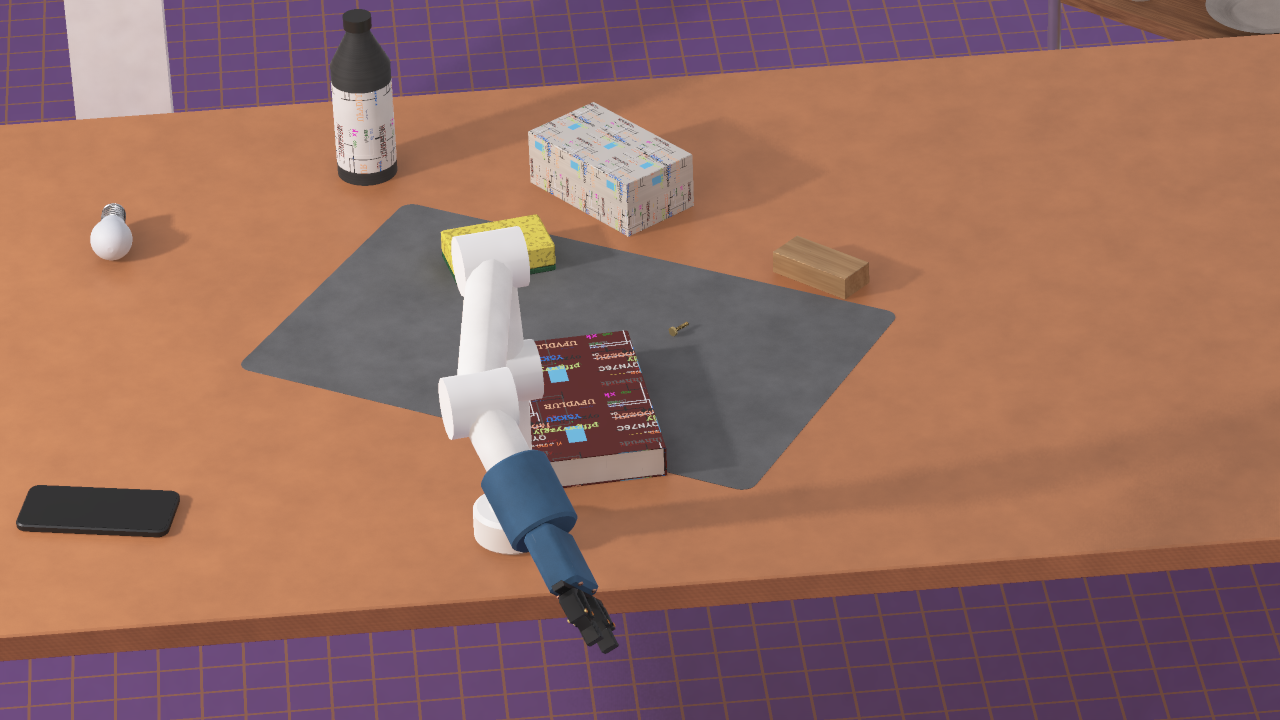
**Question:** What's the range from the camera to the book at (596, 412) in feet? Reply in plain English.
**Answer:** Maybe 16.3 feet.

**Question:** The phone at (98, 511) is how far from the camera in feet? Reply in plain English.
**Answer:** 16.1 feet from the camera.

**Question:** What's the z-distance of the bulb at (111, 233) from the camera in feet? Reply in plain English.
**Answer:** It's about 17.3 feet away.

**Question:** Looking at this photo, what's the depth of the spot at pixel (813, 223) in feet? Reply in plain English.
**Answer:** Roughly 17.5 feet from the viewpoint.

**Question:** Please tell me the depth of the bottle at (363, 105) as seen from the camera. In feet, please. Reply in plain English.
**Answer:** Roughly 17.6 feet from the viewpoint.

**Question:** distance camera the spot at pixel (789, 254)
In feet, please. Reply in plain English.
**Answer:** Maybe 17.2 feet.

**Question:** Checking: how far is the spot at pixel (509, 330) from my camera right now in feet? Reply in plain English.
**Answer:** Roughly 15.5 feet from the viewpoint.

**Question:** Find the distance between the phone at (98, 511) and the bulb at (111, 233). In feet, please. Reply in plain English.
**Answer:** Somewhere around 1.6 feet.

